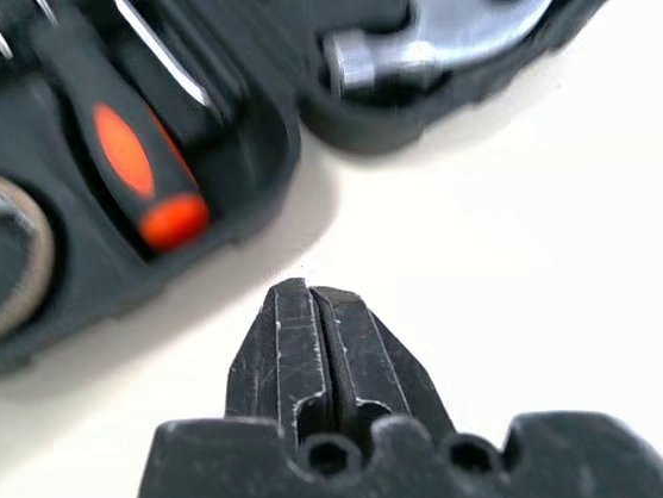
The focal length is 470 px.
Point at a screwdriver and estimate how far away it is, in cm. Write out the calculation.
Pixel: (145, 173)
Endpoints: (83, 137), (144, 102)
Size in pixels = √((144 - 83)² + (137 - 102)²) = 70 px
Real size ≈ 2.1 cm
Distance from the camera = focal length · real size / size in pixels = 470 · 2.1 / 70 = 14.1 cm
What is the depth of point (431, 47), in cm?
15.2
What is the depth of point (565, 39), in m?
0.161
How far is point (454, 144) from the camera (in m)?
0.155
